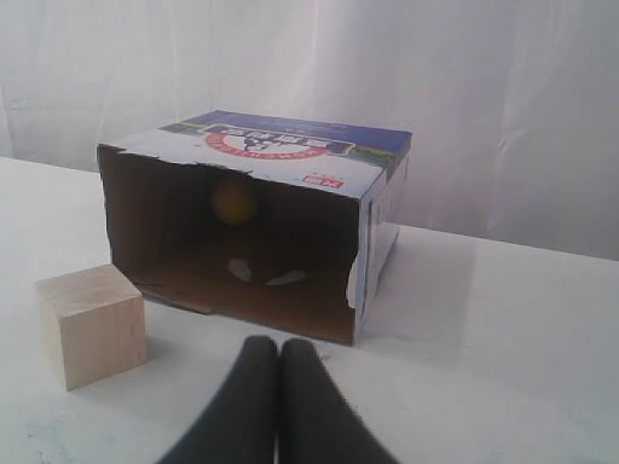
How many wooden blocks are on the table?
There is one wooden block.

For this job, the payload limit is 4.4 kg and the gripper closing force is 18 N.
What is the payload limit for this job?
The payload limit is 4.4 kg.

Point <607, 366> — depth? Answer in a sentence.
I'd say 489 millimeters.

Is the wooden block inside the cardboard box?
No, it's outside the box.

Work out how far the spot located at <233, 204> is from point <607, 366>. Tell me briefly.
Around 389 millimeters, point to point.

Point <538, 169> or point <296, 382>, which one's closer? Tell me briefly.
Going with point <296, 382>.

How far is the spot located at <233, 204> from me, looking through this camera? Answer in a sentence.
I'd say 664 millimeters.

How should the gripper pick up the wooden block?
Grip it firmly by two opposite sides.

